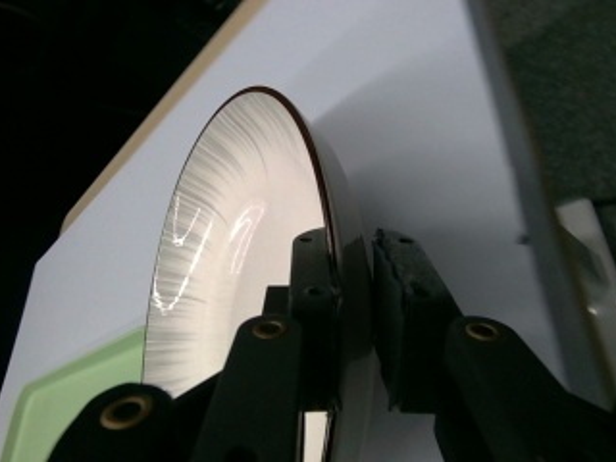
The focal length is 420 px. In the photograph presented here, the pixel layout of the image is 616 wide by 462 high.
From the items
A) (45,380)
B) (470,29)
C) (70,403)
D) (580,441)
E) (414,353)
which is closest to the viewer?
(580,441)

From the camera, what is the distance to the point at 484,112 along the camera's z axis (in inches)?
5.68

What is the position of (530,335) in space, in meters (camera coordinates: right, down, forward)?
(0.062, 0.029, 0.116)

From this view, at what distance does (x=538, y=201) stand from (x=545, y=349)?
0.05m

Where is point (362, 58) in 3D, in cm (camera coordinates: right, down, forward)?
(2.6, -8.2, 19.8)

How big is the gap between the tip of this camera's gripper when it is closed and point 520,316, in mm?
55

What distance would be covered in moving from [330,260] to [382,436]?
7.5 cm

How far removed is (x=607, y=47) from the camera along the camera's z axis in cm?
70.5

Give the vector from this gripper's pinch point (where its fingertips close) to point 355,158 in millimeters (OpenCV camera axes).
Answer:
(12, -38, 72)

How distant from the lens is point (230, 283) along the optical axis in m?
0.20

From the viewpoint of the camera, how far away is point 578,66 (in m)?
0.73

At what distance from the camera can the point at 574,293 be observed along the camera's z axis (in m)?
0.13

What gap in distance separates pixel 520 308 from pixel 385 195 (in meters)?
0.07

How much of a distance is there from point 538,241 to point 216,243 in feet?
0.45

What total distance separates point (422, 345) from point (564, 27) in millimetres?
922

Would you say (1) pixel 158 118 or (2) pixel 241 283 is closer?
(2) pixel 241 283

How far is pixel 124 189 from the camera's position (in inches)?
16.89

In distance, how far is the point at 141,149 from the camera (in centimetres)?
41.8

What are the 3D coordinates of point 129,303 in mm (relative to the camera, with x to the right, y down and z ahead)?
(-143, 58, 337)

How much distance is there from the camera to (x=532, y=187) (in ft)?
0.46

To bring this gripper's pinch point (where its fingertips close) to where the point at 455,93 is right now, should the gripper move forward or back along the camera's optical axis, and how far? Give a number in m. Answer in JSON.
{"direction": "forward", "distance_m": 0.042}

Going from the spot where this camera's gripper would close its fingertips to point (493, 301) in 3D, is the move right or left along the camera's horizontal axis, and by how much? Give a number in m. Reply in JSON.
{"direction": "right", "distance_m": 0.047}

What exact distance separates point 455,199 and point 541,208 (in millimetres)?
28

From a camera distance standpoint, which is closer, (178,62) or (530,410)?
(530,410)

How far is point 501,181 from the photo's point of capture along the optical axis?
134mm

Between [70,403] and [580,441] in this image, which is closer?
[580,441]

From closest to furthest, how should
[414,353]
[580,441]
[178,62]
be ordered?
[580,441]
[414,353]
[178,62]
